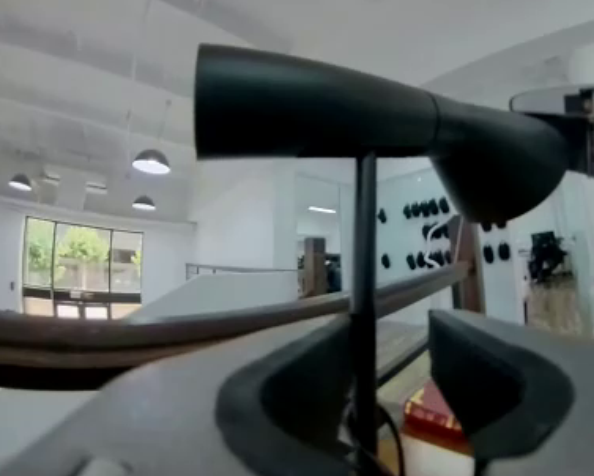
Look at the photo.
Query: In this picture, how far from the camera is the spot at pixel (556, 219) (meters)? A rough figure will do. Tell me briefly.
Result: 3.6 m.
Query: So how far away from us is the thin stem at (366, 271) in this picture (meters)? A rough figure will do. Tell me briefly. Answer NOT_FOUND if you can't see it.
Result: 0.1 m, roughly.
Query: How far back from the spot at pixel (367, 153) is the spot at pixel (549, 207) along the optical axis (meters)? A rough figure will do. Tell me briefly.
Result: Just about 3.7 m.
